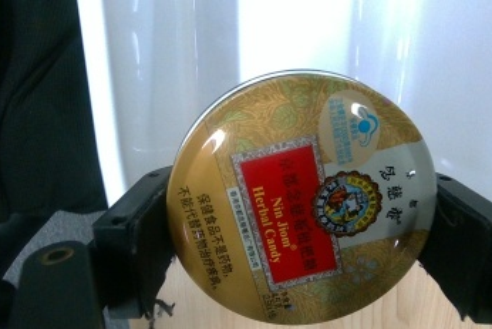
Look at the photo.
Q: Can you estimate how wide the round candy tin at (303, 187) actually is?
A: 6.7 centimeters.
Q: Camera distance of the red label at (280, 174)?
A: 7.4 centimeters.
